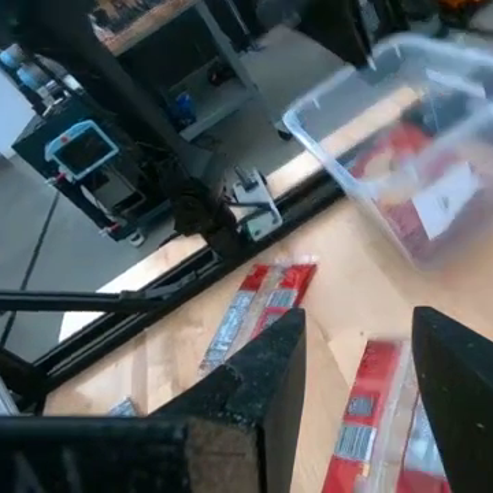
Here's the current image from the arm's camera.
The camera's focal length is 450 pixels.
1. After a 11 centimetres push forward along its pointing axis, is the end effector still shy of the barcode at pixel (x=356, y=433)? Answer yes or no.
yes
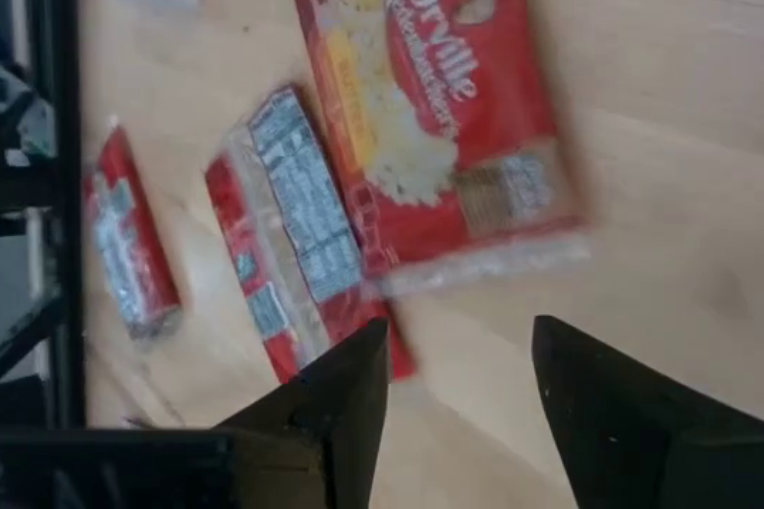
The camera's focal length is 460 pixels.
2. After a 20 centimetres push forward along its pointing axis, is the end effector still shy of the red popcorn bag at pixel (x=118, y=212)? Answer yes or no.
yes
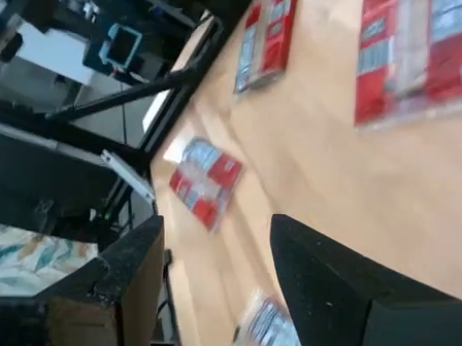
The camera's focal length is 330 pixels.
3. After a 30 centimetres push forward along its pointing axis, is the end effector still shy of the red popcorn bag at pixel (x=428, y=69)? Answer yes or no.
no
